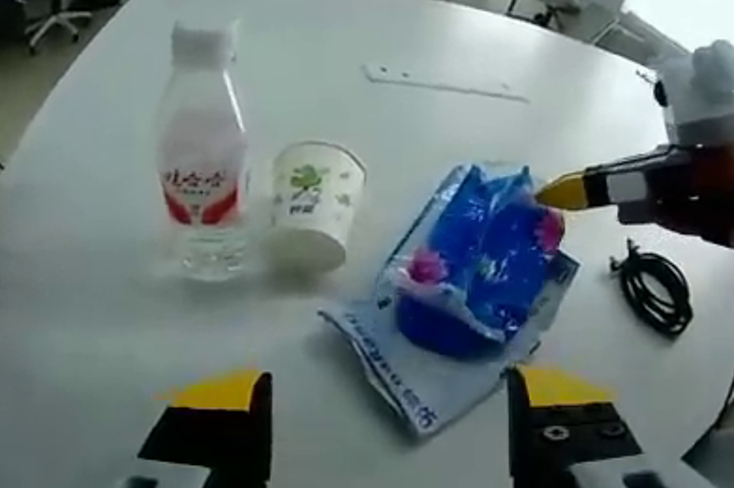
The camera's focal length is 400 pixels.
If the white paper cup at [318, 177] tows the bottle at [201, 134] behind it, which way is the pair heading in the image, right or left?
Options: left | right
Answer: right
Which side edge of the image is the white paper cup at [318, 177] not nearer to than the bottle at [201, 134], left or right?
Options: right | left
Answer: left
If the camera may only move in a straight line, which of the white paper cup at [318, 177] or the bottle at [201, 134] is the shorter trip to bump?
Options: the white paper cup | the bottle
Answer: the bottle
